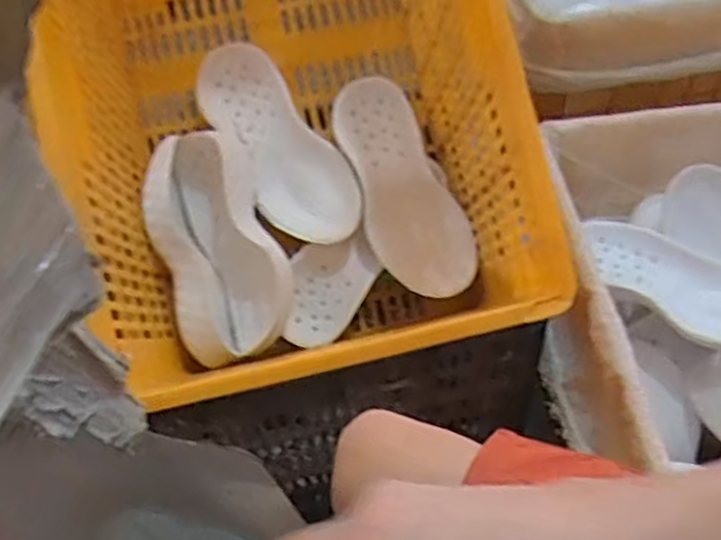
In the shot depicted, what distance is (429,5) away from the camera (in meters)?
1.012

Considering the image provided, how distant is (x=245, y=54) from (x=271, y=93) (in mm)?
71

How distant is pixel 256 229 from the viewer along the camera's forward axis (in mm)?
1017

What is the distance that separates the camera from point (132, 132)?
1.086 metres

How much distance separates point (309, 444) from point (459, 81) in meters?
0.522

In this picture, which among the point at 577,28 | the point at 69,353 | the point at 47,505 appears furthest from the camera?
the point at 577,28

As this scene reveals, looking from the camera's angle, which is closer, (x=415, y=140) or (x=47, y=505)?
(x=47, y=505)

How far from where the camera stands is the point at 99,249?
30.39 inches

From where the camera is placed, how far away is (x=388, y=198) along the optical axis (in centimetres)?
104.8

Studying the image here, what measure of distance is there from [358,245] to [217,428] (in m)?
0.320

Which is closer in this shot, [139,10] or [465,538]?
[465,538]

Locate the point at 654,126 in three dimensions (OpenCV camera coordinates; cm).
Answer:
(45.0, -21.9, 110.7)

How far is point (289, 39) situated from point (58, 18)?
0.431 metres

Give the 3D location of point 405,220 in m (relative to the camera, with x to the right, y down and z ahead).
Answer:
(0.065, -0.071, 1.045)

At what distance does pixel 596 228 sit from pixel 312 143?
434 millimetres

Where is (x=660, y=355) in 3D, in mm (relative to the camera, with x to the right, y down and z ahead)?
(430, 122, 1038)

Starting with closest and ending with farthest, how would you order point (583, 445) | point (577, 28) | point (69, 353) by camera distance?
point (69, 353), point (583, 445), point (577, 28)

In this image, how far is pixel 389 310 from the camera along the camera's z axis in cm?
111.6

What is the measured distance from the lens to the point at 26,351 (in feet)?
1.047

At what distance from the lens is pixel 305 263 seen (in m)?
1.048

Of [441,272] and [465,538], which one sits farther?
[441,272]

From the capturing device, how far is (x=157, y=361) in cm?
84.8

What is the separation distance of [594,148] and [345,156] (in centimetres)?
39.3
